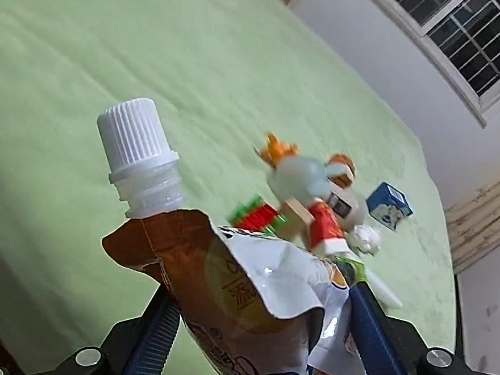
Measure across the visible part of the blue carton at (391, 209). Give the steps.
Actual size ≈ 7.8 cm
Edge pixels: (373, 191), (402, 220)
Size in the image = √((402 - 373)² + (220 - 191)²) = 41 px
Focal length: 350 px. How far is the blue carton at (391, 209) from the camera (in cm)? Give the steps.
Depth = focal length · actual size / size in the image = 350 · 7.8 / 41 = 66.6 cm
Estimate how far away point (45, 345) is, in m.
0.171
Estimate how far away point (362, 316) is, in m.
0.105
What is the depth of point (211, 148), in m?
0.422
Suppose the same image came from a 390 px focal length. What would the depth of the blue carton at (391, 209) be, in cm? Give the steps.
Depth = focal length · actual size / size in the image = 390 · 7.8 / 41 = 74.2 cm
